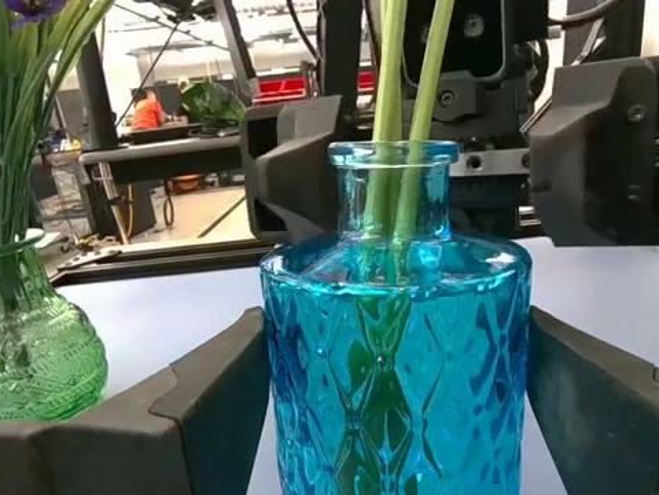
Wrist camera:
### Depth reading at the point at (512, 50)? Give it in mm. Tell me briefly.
About 169 millimetres.

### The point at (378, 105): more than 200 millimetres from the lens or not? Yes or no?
no

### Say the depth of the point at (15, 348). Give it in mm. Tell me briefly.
Estimated at 283 millimetres.

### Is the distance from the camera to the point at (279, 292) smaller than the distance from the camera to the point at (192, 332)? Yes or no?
yes

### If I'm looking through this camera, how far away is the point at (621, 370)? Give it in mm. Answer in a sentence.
The point at (621, 370) sits about 70 millimetres away.

